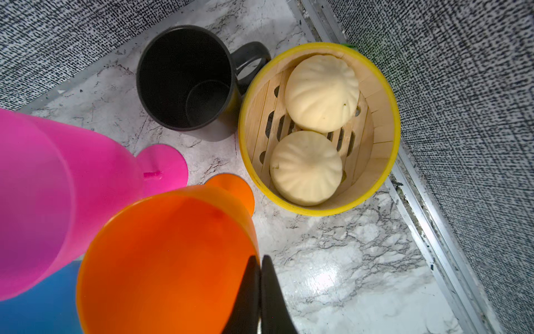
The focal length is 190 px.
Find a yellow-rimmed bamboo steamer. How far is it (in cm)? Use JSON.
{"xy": [318, 212], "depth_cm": 18.6}
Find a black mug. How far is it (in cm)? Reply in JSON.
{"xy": [185, 78], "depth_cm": 21.2}
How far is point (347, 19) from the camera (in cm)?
27.2
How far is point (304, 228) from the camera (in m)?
0.250
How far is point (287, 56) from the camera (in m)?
0.184
